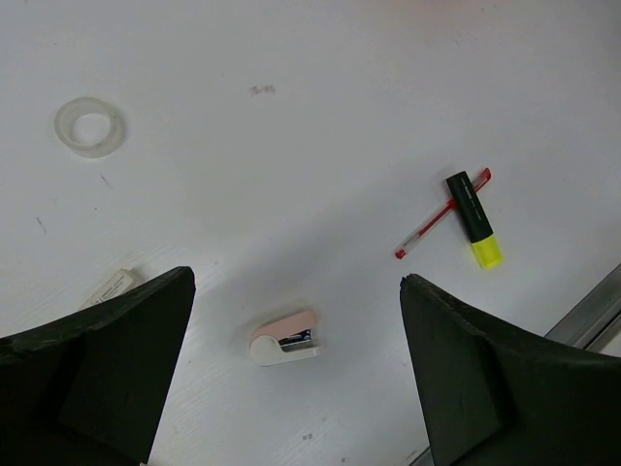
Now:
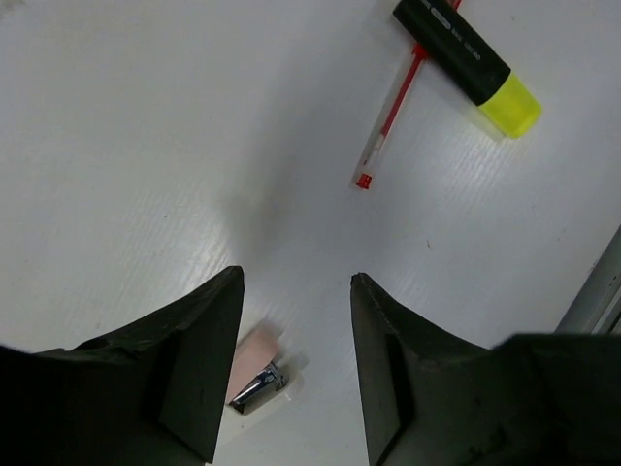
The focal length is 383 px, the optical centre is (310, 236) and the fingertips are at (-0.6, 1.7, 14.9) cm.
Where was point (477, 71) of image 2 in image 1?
[477, 225]
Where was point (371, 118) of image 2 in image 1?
[414, 224]
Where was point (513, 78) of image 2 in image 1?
[493, 237]
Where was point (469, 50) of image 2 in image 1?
[476, 213]
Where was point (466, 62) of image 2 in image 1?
[473, 218]
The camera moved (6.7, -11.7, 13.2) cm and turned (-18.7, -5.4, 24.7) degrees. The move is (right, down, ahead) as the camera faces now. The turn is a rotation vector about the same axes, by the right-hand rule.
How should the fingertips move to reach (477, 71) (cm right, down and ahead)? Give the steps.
In image 1: (477, 225)
Lens distortion: small
With the camera's turn undone = (477, 225) rotated by (18.7, 5.4, -24.7) degrees = (488, 3)
Shift in y = 3 - 71 = -68 px
Pixels from centre = 3 - 236 = -233 px
Depth = (focal length × move down - pixels from centre × move ahead) / shift = (383 × (-11.7) - (-233) × 13.2) / (-68) = (-4481.1 - (-3075.6)) / (-68) = -1405.5 / (-68) = 20.7 cm
Right of the camera ≈ 9.1 cm
Down from the camera ≈ -9.0 cm
Offset = (right, down, depth) - fingertips = (9.1, -9.0, 20.7) - (-0.6, 1.7, 14.9) = (9.7, -10.7, 5.8) cm
Would the fingertips close on that exact spot? no
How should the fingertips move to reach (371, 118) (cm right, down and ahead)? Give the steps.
In image 1: (414, 224)
Lens distortion: small
With the camera's turn undone = (414, 224) rotated by (18.7, 5.4, -24.7) degrees = (419, 37)
Shift in y = 37 - 118 = -81 px
Pixels from centre = 37 - 236 = -199 px
Depth = (focal length × move down - pixels from centre × move ahead) / shift = (383 × (-11.7) - (-199) × 13.2) / (-81) = (-4481.1 - (-2626.8)) / (-81) = -1854.3 / (-81) = 22.9 cm
Right of the camera = (x - centre x) × depth / focal length = (371 - 310) × 22.9 / 383 = 3.6 cm
Down from the camera = (y - centre y) × depth / focal length = (118 - 236) × 22.9 / 383 = -7.1 cm
Offset = (right, down, depth) - fingertips = (3.6, -7.1, 22.9) - (-0.6, 1.7, 14.9) = (4.2, -8.8, 8.0) cm
Would the fingertips close on that exact spot? no
